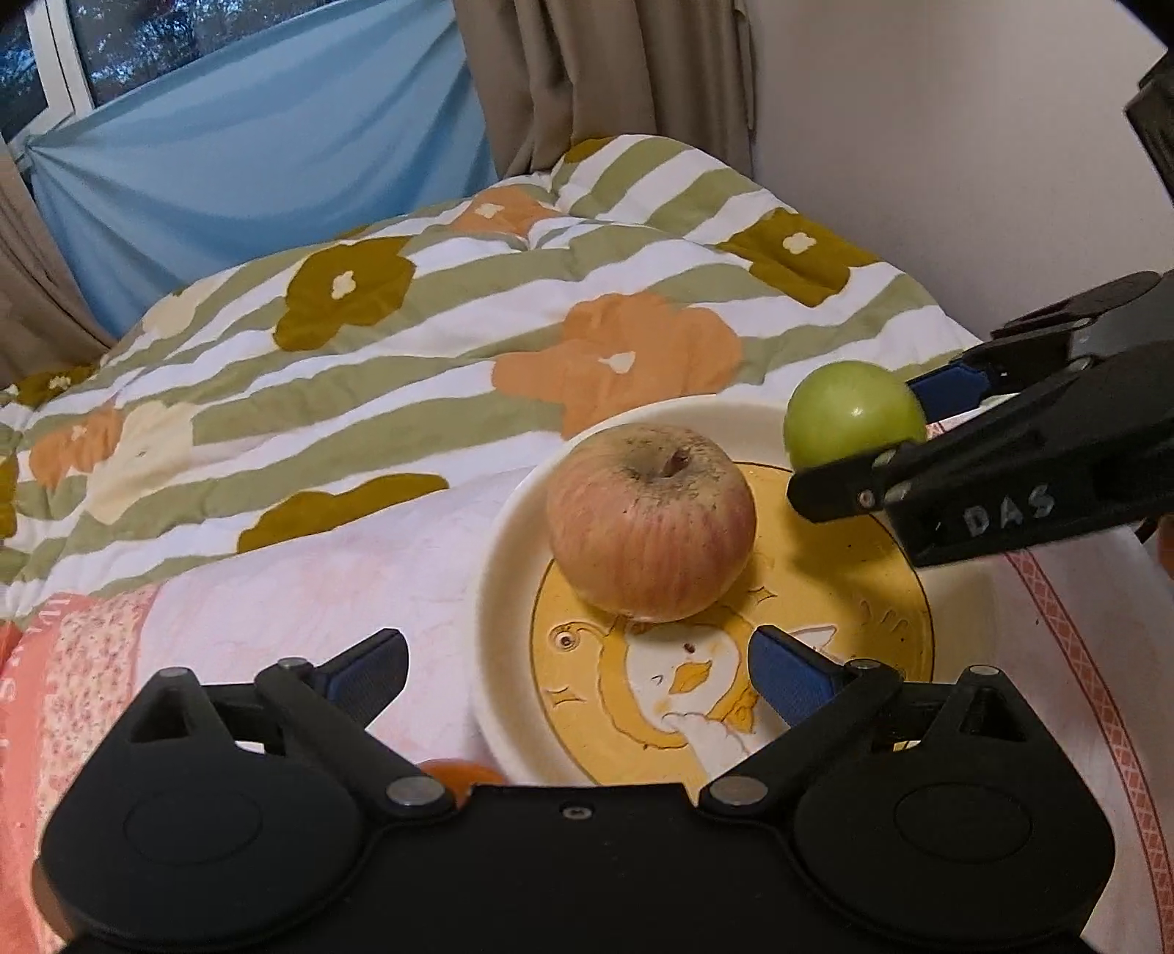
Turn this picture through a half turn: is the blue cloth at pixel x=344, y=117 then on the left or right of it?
right
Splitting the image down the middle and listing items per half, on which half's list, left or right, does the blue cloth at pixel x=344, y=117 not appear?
right
